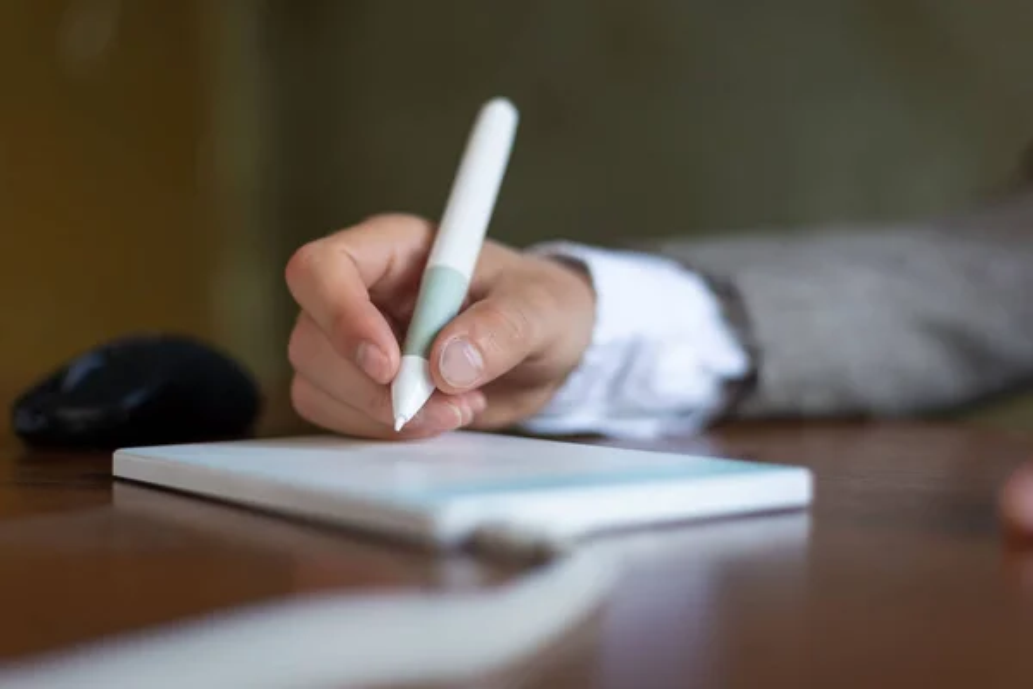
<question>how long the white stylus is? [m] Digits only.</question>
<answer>0.132</answer>
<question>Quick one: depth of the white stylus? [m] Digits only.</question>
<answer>0.685</answer>
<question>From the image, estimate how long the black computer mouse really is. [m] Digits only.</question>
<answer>0.102</answer>
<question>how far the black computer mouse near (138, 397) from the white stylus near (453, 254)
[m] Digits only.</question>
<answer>0.156</answer>
